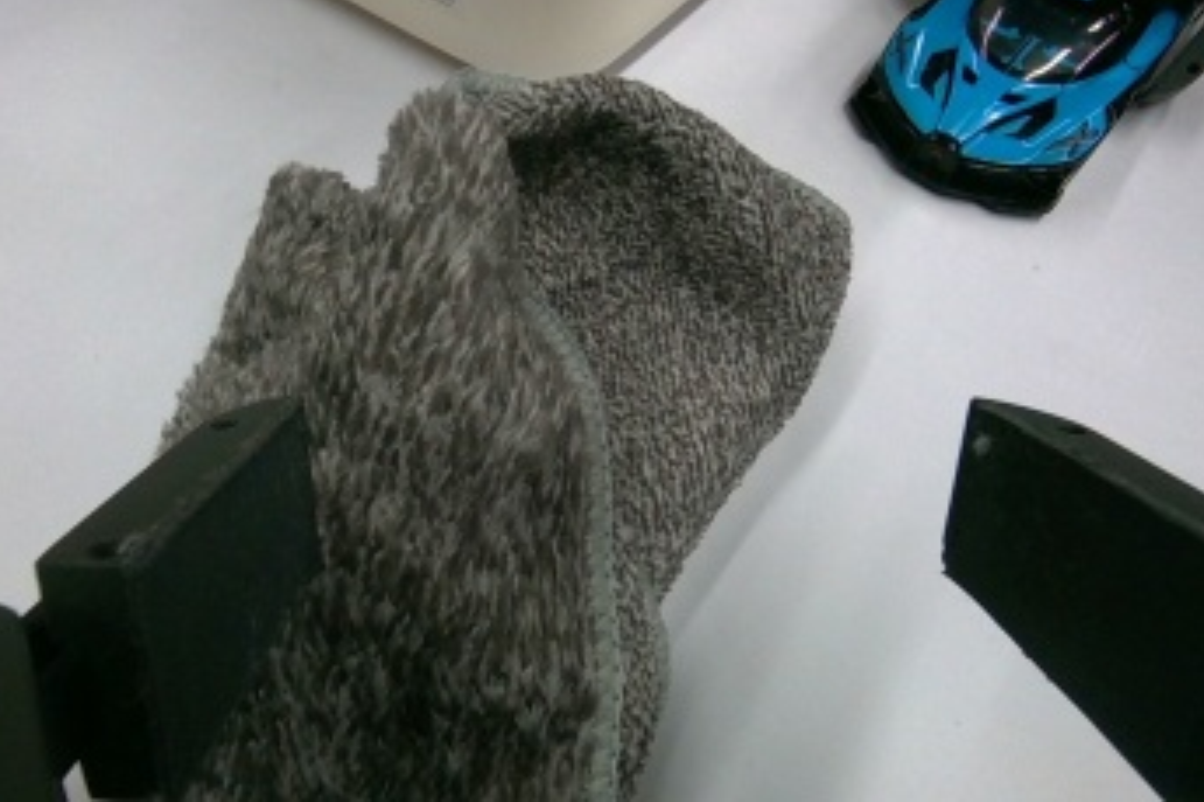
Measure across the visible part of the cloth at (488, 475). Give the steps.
Physical size ≈ 10.9 cm
Endpoints: (204, 354), (683, 559)
Size in pixels = √((683 - 204)² + (559 - 354)²) = 521 px
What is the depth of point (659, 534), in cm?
15.0
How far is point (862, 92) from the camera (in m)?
0.23
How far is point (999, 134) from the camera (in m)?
0.21
